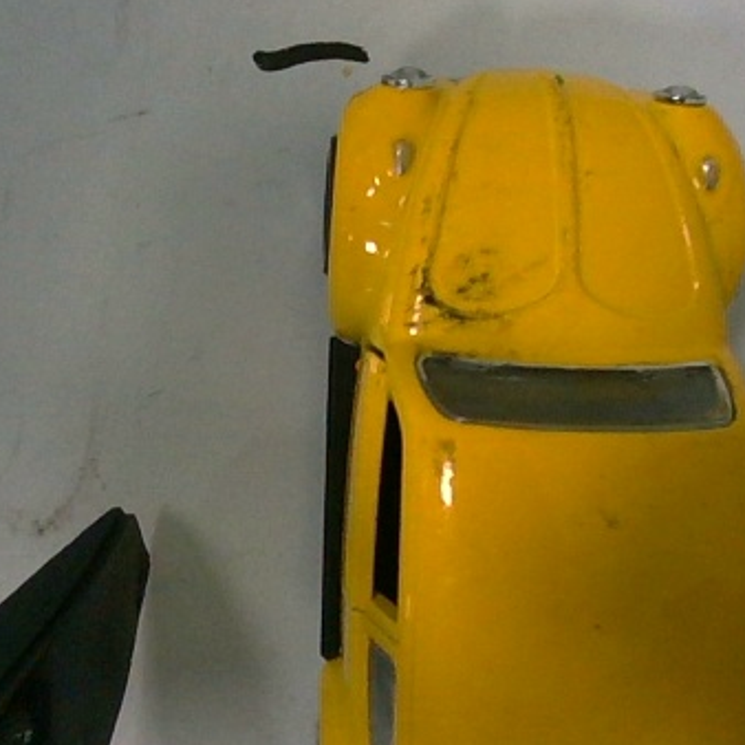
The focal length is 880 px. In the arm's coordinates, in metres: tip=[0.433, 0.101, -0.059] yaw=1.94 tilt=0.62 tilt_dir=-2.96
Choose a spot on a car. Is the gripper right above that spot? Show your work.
Car: at (552, 486)
Where the gripper would land: (457, 516)
Error right in the image ≈ 0.003 m
Error up in the image ≈ 0.006 m
Image right, in the arm's axes = (cos(yaw), sin(yaw)) = (cos(1.94), sin(1.94)) = (-0.361, 0.933)
Image up, in the arm's axes = (-sin(yaw), cos(yaw)) = (-0.933, -0.361)
Move = error right × image right + error up × image up = 0.003 × (-0.361, 0.933) + 0.006 × (-0.933, -0.361) = (-0.007, 0.001) m
New position = tip + move = (0.433, 0.101) + (-0.007, 0.001) = (0.426, 0.102) m
Length of the move = √((-0.007)² + 0.001²) = 0.007 m
Lined up (within 0.02 m)? 0.007 < 0.02, so yes
